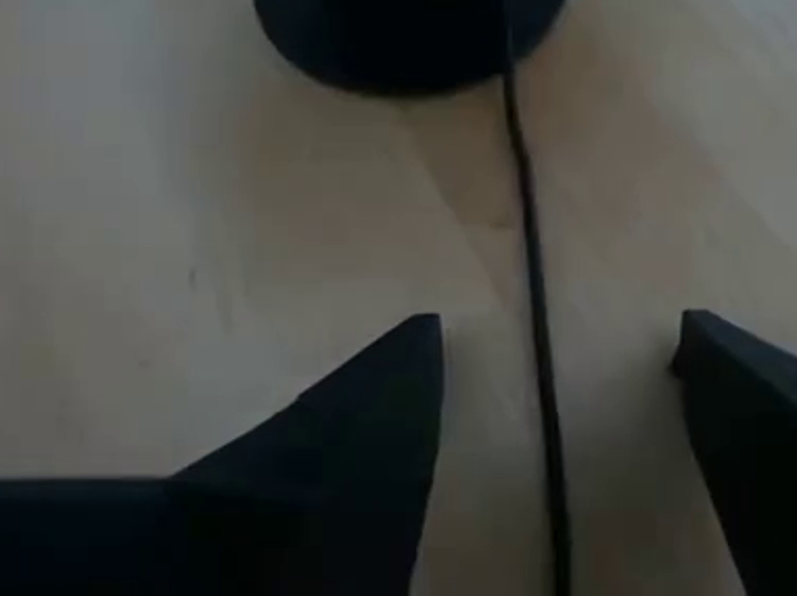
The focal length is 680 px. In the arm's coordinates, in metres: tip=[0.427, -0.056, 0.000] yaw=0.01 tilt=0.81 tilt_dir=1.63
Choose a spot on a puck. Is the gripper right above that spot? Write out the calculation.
Puck: pixel (427, 21)
Going straight down, the gripper lands at: (563, 336)
Offset right in the picture: about -0.024 m
Offset up in the picture: about 0.060 m
Picture right, in the arm's axes = (cos(yaw), sin(yaw)) = (cos(0.01), sin(0.01)) = (1.000, 0.010)
Picture up, in the arm's axes = (-sin(yaw), cos(yaw)) = (-0.010, 1.000)
Move = offset right * picture right + offset up * picture up = -0.024 * (1.000, 0.010) + 0.060 * (-0.010, 1.000) = (-0.025, 0.060) m
Goal = tip + move = (0.427, -0.056) + (-0.025, 0.060) = (0.402, 0.004) m
Distance to move = sqrt((-0.025)^2 + 0.060^2) = 0.065 m
Lined up (within 0.02 m)? 0.065 >= 0.02, so no
